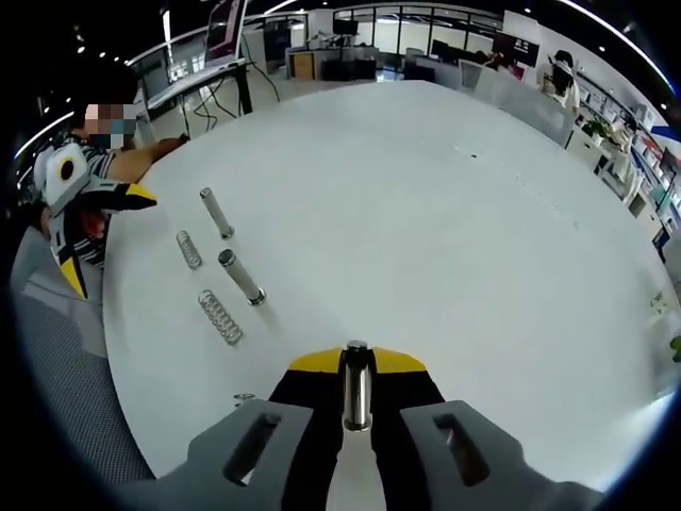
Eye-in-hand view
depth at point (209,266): 7.5 in.
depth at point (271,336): 6.0 in.
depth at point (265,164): 11.6 in.
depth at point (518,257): 7.6 in.
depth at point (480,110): 21.5 in.
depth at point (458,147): 13.2 in.
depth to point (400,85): 25.3 in.
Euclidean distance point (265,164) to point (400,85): 26.4 in.
